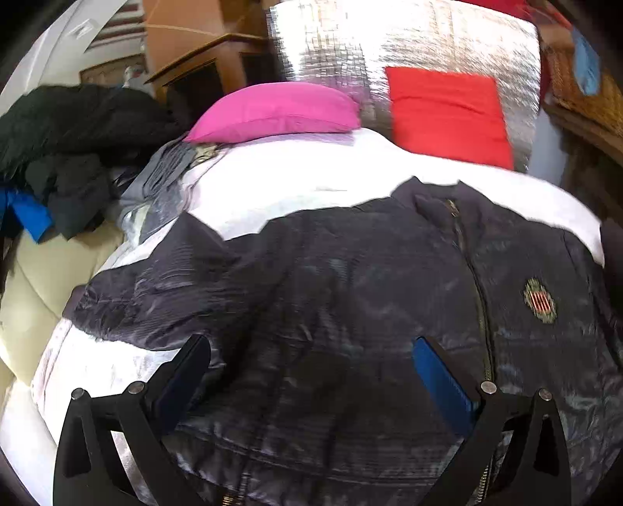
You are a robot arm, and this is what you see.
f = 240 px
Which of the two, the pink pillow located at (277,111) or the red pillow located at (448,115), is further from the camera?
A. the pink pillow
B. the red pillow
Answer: B. the red pillow
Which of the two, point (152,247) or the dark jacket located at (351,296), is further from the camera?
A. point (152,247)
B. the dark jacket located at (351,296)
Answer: A. point (152,247)
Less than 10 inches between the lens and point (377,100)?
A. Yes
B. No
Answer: B. No
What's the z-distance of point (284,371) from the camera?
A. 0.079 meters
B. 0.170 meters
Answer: B. 0.170 meters
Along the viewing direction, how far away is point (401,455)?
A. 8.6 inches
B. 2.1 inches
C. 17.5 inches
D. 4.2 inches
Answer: D. 4.2 inches
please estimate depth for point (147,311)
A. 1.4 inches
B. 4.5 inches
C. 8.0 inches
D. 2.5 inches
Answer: C. 8.0 inches
